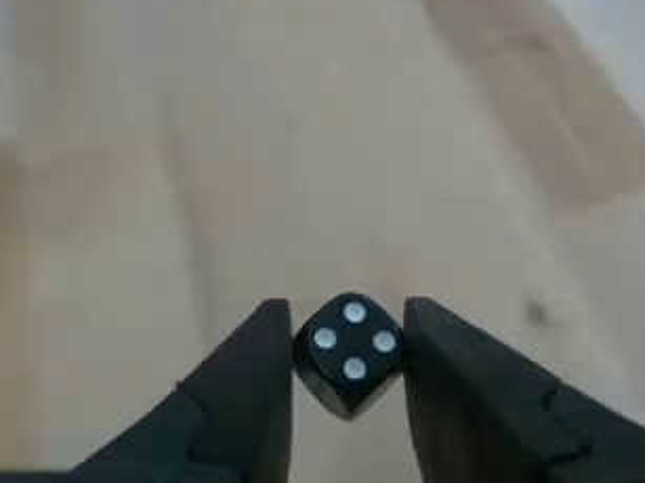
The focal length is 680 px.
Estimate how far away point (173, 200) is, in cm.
18.9
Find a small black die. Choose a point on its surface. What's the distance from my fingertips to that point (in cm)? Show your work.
Where the fingertips would meet: pixel (353, 326), depth ~ 11.0 cm
Small black die: pixel (349, 339), depth ~ 9.9 cm
Forward = object depth - fingertip depth = 9.9 - 11.0 = -1.1 cm
Right of the fingertips ~ -0.1 cm
Down from the fingertips ~ 0.0 cm
Straight-line distance = sqrt(forward**2 + right**2 + down**2) = sqrt((-1.1)**2 + (-0.1)**2 + 0.0**2) = 1.1 cm
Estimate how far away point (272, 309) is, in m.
0.103
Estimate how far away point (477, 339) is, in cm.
9.0
